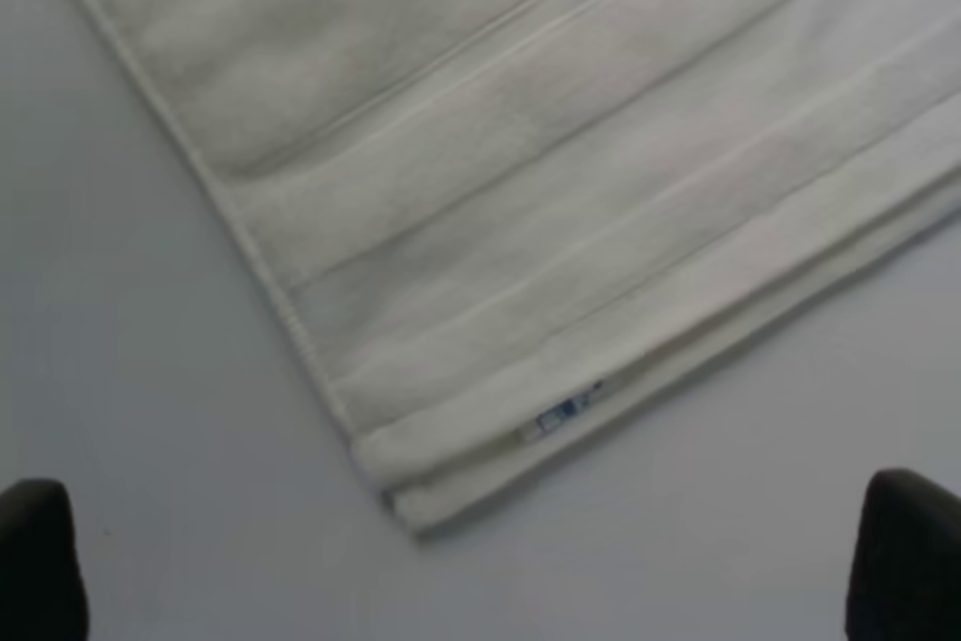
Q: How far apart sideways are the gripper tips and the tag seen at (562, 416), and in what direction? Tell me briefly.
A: Probably 3.8 cm to the right.
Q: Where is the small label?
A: It is tucked between the folded layers of the pale cloth, near its lower edge.
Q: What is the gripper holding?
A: Nothing
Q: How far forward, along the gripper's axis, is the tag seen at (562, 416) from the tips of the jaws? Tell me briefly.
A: 14.6 cm.
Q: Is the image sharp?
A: No, it is soft and blurry, with dim, muted lighting.
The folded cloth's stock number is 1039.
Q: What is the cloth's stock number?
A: 1039
